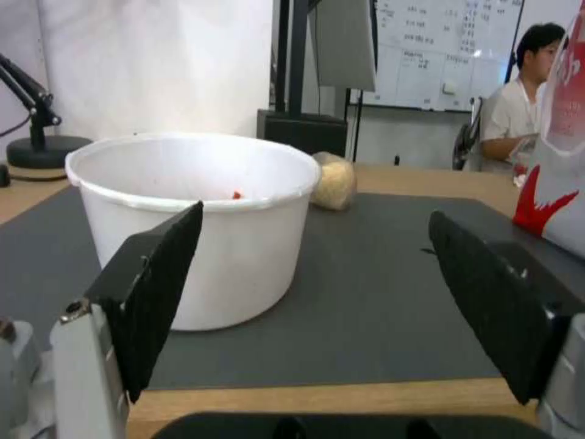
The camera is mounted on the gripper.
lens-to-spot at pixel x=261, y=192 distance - 38 centimeters
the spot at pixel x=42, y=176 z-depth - 52 centimeters
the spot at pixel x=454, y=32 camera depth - 282 centimeters
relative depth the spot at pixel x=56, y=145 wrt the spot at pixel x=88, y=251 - 25 centimeters
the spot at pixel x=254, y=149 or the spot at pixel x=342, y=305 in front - the spot at pixel x=342, y=305
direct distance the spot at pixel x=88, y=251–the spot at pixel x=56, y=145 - 38 centimeters
